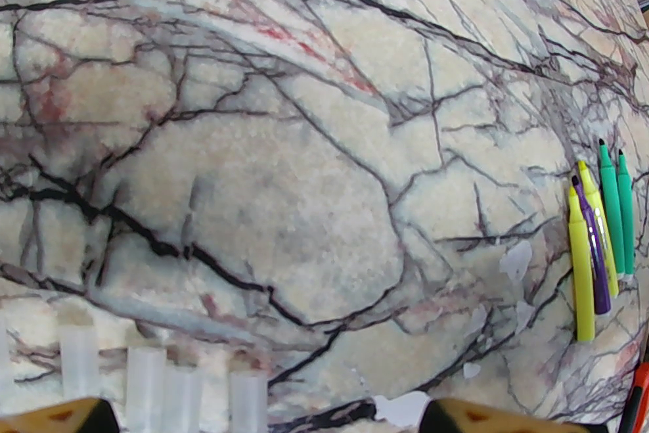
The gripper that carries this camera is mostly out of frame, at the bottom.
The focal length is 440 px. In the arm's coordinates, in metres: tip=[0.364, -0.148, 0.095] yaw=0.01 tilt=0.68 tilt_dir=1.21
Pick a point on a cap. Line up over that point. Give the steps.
Cap: pixel (248, 384)
Where the gripper would land: (187, 349)
Error right in the picture: about 0.027 m
Error up in the picture: about -0.017 m
Picture right, in the arm's axes = (cos(yaw), sin(yaw)) = (cos(0.01), sin(0.01)) = (1.000, 0.010)
Picture up, in the arm's axes = (-sin(yaw), cos(yaw)) = (-0.010, 1.000)
Move = error right * picture right + error up * picture up = 0.027 * (1.000, 0.010) + (-0.017) * (-0.010, 1.000) = (0.027, -0.017) m
Goal = tip + move = (0.364, -0.148) + (0.027, -0.017) = (0.391, -0.165) m
Length of the move = sqrt(0.027^2 + (-0.017)^2) = 0.032 m
Lined up to begin with (within 0.02 m)? 0.032 >= 0.02, so no
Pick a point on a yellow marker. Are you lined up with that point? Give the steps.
Yellow marker: pixel (579, 234)
Where the gripper would land: (187, 349)
Error right in the picture: about 0.270 m
Error up in the picture: about 0.049 m
Picture right, in the arm's axes = (cos(yaw), sin(yaw)) = (cos(0.01), sin(0.01)) = (1.000, 0.010)
Picture up, in the arm's axes = (-sin(yaw), cos(yaw)) = (-0.010, 1.000)
Move = error right * picture right + error up * picture up = 0.270 * (1.000, 0.010) + 0.049 * (-0.010, 1.000) = (0.270, 0.052) m
Goal = tip + move = (0.364, -0.148) + (0.270, 0.052) = (0.634, -0.096) m
Length of the move = sqrt(0.270^2 + 0.052^2) = 0.275 m
Lined up (within 0.02 m)? 0.275 >= 0.02, so no
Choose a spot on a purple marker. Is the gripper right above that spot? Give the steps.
Purple marker: pixel (599, 269)
Where the gripper would land: (187, 349)
Error right in the picture: about 0.302 m
Error up in the picture: about 0.022 m
Picture right, in the arm's axes = (cos(yaw), sin(yaw)) = (cos(0.01), sin(0.01)) = (1.000, 0.010)
Picture up, in the arm's axes = (-sin(yaw), cos(yaw)) = (-0.010, 1.000)
Move = error right * picture right + error up * picture up = 0.302 * (1.000, 0.010) + 0.022 * (-0.010, 1.000) = (0.302, 0.025) m
Goal = tip + move = (0.364, -0.148) + (0.302, 0.025) = (0.666, -0.123) m
Length of the move = sqrt(0.302^2 + 0.025^2) = 0.303 m
Lined up (within 0.02 m)? 0.303 >= 0.02, so no
